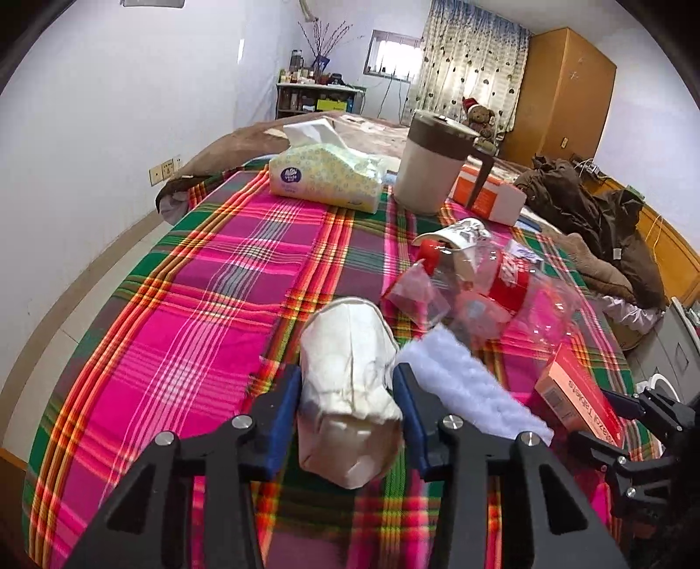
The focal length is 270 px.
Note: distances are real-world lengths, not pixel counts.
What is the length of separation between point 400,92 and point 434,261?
2.568 m

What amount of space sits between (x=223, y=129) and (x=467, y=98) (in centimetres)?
207.5

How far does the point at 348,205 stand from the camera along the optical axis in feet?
0.969

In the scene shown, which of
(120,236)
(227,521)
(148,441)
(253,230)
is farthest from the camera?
(120,236)

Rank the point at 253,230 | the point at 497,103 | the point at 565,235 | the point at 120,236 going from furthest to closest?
the point at 497,103 > the point at 120,236 > the point at 565,235 > the point at 253,230

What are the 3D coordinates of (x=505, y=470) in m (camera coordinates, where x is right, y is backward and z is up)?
(0.049, -0.060, -0.051)

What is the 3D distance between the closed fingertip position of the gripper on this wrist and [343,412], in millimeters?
43

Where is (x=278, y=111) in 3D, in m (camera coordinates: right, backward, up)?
(-0.574, -1.827, 1.636)

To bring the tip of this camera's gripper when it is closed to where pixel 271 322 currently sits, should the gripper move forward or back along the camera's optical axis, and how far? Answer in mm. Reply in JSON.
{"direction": "forward", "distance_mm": 40}

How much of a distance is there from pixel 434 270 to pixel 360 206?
5.43 inches

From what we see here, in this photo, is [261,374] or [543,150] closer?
[261,374]

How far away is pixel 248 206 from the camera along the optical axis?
0.275 m

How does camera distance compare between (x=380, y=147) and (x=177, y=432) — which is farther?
(x=380, y=147)

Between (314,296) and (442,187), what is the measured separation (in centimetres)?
23.3

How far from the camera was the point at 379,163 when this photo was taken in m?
0.303

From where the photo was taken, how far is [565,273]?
0.318 metres

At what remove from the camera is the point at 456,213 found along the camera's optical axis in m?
0.360

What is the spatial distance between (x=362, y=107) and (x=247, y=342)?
2.560 meters

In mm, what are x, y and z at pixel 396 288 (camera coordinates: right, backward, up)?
(33, -178, 10)

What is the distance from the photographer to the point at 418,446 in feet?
0.234

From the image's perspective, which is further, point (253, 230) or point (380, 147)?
point (380, 147)

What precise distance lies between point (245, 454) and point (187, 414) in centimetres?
7.8

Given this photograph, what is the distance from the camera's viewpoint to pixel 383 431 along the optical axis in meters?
0.091

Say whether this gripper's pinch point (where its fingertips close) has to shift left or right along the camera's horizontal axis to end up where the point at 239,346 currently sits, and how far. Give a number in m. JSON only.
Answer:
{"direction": "left", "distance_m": 0.064}

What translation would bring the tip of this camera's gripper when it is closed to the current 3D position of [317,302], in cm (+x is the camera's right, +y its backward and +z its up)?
(-2.0, -5.9, 3.5)

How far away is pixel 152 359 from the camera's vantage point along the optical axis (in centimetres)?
13.3

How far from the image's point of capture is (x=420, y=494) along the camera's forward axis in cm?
10.9
